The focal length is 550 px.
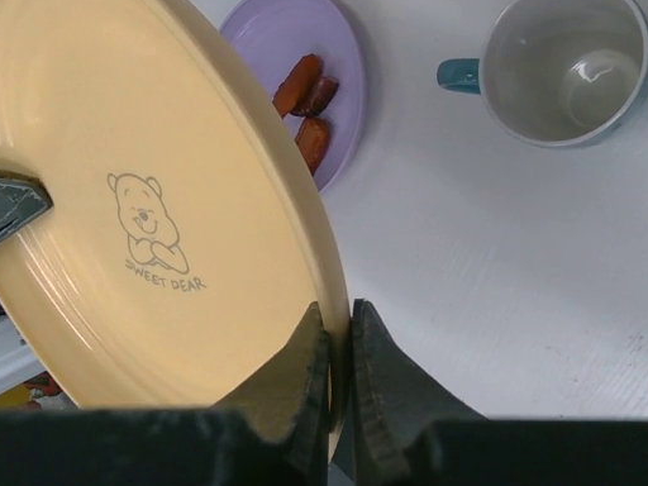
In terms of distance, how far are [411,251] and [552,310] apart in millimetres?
117

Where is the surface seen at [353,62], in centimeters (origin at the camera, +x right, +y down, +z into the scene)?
(2.5, -14.8, 44.7)

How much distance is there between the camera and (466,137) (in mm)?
402

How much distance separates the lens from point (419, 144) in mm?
426

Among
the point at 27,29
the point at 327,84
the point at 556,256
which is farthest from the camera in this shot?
the point at 327,84

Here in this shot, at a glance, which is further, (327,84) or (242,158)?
(327,84)

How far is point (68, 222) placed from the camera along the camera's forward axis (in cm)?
22.3

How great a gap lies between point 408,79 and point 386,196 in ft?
0.311

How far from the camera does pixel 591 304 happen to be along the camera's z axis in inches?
14.02

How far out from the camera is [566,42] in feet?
1.036

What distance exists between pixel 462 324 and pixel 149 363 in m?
0.261

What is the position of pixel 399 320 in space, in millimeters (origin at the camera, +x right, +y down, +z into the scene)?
(63, 65, 453)

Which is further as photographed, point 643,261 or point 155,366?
point 643,261

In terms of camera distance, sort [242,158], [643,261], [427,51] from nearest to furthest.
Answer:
[242,158] → [643,261] → [427,51]

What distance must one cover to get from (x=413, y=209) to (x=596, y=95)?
156 millimetres

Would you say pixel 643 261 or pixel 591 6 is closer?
pixel 591 6

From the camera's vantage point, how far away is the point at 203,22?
11.1cm

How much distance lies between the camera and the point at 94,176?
196mm

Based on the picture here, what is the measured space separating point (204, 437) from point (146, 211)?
162 millimetres

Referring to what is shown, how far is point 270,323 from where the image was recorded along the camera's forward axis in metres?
0.167

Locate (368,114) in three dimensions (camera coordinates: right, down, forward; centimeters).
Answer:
(3.8, -10.7, 45.3)

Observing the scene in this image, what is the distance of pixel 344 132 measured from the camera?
46.2 cm

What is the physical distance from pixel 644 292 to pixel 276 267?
28.4 centimetres
